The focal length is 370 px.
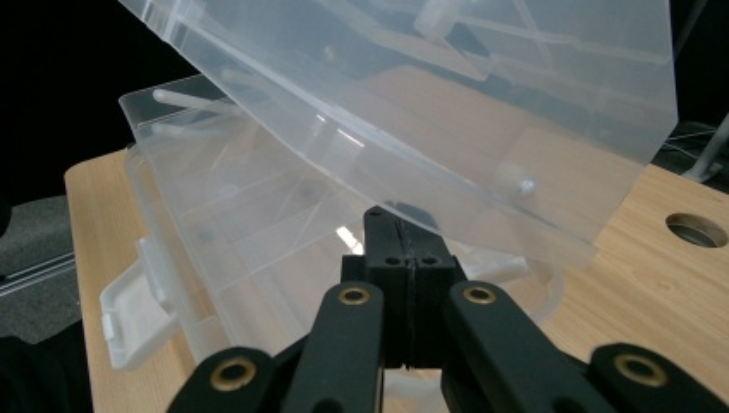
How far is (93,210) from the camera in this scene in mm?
425

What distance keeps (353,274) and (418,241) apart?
18mm

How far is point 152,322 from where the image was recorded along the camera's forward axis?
222 millimetres

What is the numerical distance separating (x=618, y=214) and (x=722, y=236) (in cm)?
8.9

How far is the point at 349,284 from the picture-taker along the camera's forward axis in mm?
76

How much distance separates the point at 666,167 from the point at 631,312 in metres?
1.572

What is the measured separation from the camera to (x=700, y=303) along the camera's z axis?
30.1 centimetres

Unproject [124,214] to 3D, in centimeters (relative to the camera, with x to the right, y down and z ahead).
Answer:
(-26.8, 0.7, 41.7)

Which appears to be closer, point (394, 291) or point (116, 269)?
point (394, 291)

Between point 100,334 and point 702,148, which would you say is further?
point 702,148

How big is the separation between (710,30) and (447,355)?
2.134m

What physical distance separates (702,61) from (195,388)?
220.0 centimetres

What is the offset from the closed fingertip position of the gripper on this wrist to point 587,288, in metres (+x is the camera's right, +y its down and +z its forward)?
(0.183, 0.061, 0.206)

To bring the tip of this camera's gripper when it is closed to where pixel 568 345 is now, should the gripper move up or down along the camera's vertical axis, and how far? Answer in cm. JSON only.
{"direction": "down", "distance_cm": 9.5}

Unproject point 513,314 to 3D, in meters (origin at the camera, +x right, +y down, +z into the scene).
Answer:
(0.027, 0.019, 0.066)

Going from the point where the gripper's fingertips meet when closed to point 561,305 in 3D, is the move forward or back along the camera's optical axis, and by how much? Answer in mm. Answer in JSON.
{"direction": "forward", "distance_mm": 193}

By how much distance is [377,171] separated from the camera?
9.7 centimetres

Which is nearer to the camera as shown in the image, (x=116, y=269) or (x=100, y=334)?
(x=100, y=334)

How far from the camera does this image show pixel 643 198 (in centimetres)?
40.1

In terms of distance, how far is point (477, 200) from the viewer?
0.344ft

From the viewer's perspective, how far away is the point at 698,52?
1.563m

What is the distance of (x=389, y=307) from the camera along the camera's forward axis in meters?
0.082

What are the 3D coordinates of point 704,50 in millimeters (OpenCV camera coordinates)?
(1421, -654, 1548)

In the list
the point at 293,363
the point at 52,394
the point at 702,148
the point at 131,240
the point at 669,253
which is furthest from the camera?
the point at 702,148

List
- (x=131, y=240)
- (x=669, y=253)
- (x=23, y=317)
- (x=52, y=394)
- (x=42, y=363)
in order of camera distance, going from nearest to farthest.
(x=52, y=394) → (x=42, y=363) → (x=669, y=253) → (x=131, y=240) → (x=23, y=317)

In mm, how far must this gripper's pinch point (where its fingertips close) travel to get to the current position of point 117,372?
278

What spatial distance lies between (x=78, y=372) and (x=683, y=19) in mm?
2215
